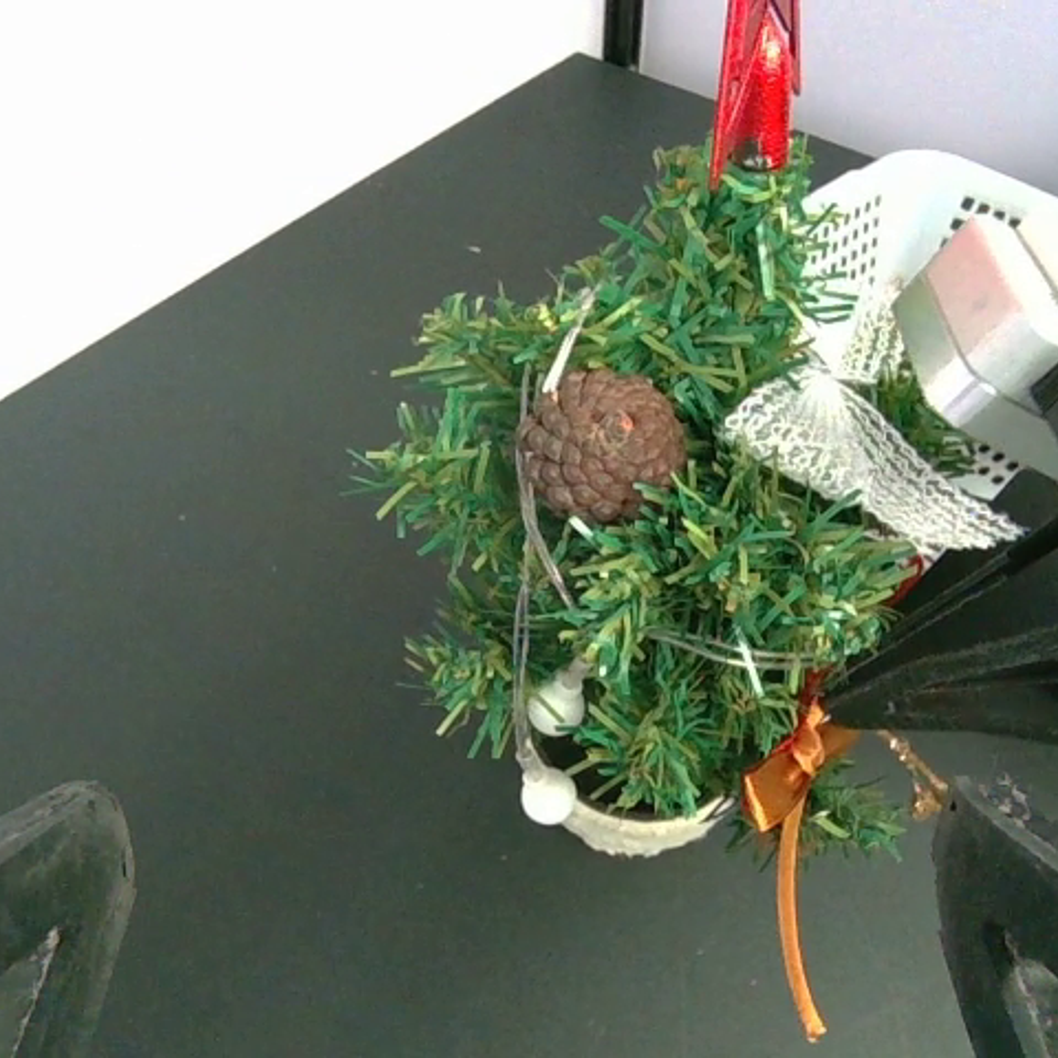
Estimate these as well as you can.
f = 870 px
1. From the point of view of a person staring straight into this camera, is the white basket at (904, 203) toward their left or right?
left
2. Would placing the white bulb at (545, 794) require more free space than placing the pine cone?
no
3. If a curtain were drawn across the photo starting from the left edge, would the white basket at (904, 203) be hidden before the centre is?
no
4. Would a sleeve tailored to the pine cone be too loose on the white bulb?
yes
